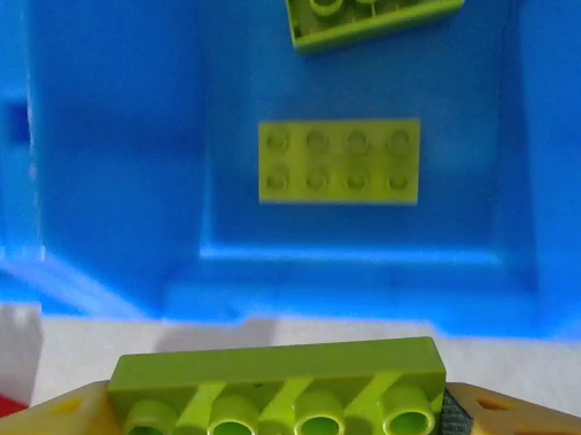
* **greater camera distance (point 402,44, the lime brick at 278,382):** Point 402,44.
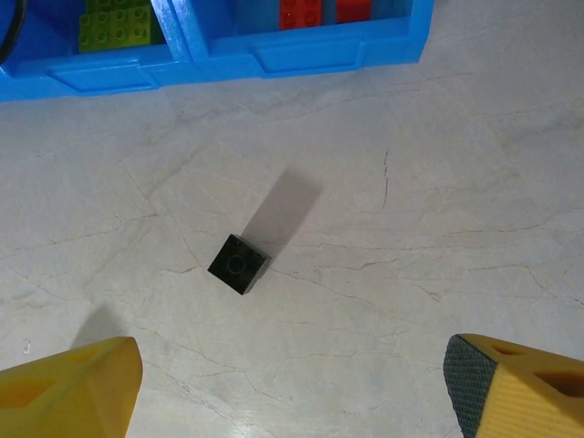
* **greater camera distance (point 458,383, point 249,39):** Point 249,39.
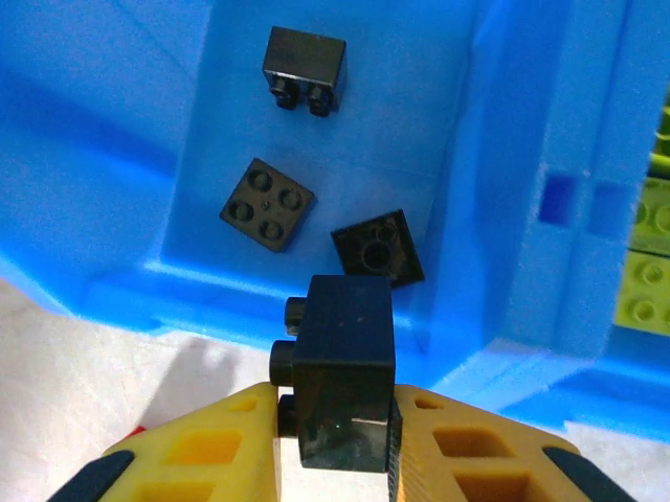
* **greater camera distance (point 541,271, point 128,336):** Point 128,336.
